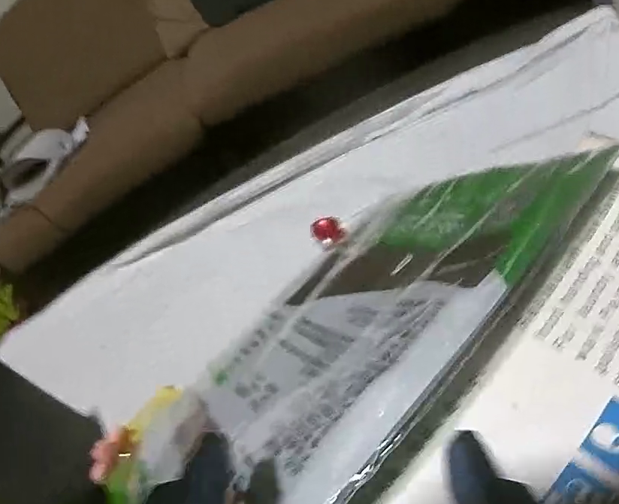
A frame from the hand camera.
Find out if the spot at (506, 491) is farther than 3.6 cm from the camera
Yes.

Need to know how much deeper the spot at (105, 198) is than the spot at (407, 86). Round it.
49 cm.

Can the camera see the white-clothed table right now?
Yes.

